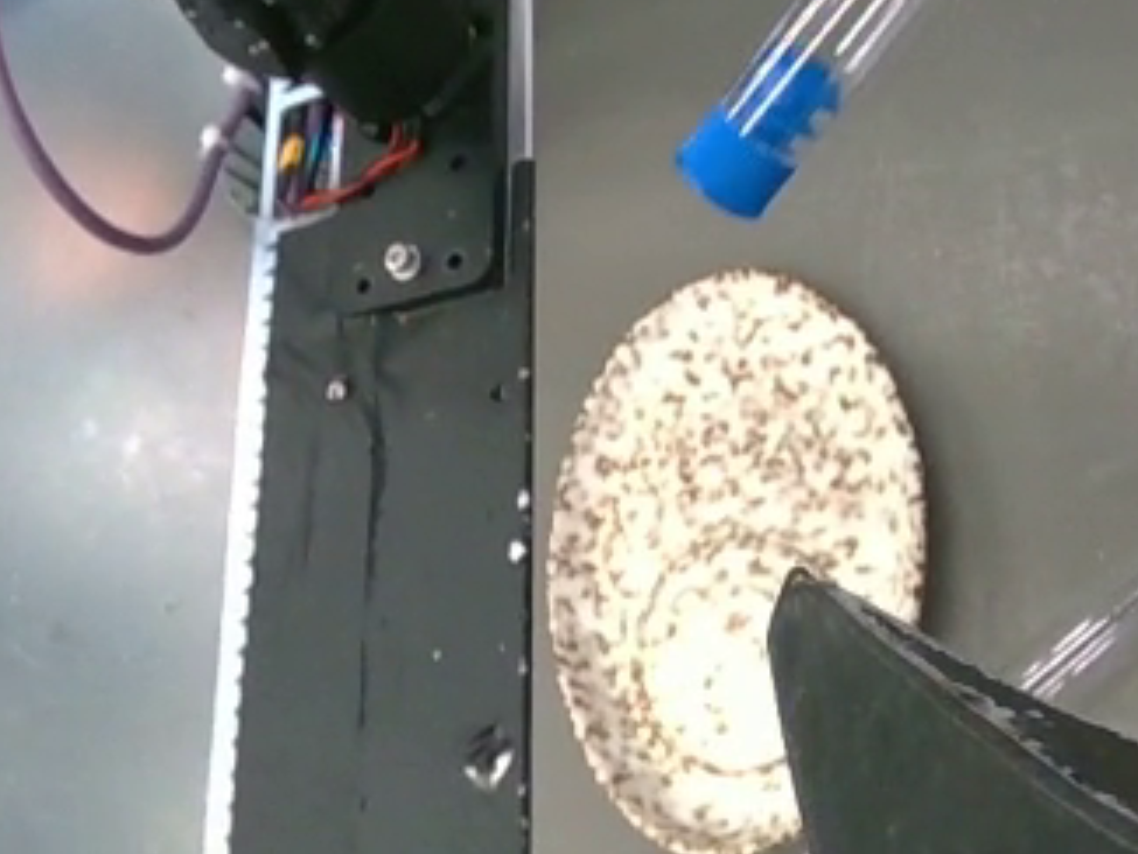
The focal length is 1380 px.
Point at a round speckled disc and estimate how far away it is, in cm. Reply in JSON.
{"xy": [740, 449], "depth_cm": 40.7}
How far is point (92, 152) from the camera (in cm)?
64.6
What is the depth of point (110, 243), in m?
0.609
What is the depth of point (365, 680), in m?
0.464
